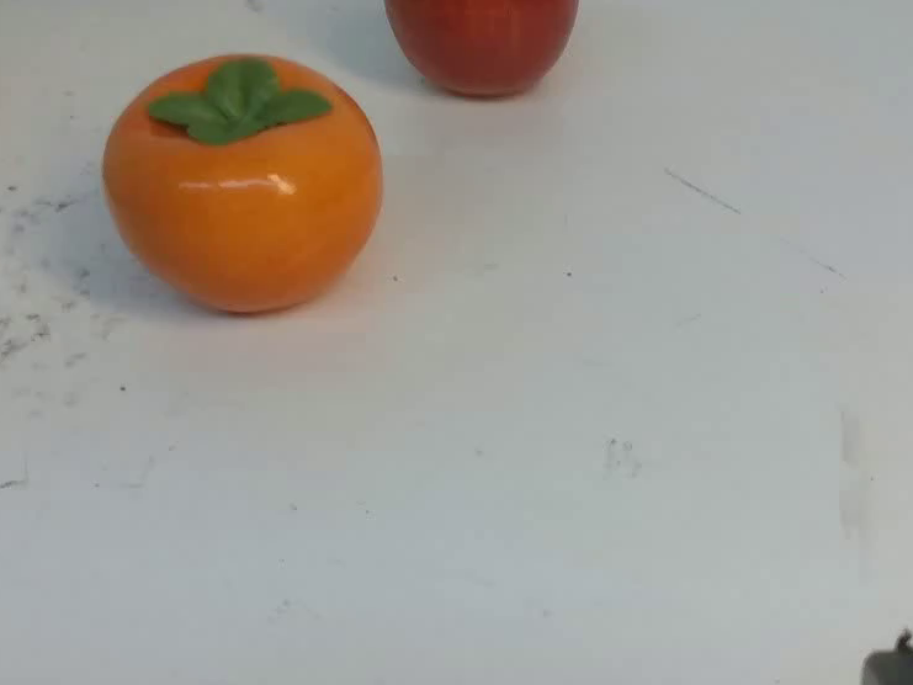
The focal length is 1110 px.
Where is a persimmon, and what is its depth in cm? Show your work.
Location: (242, 196)
Endpoints: (139, 94), (351, 264)
Span in the image = √((351 - 139)² + (264 - 94)²) = 272 px
Real span ≈ 8.1 cm
Distance from the camera = focal length · real span / span in the image = 1110 · 8.1 / 272 = 33.1 cm
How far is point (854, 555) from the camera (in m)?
0.294
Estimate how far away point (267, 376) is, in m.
0.339
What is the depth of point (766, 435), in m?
0.328
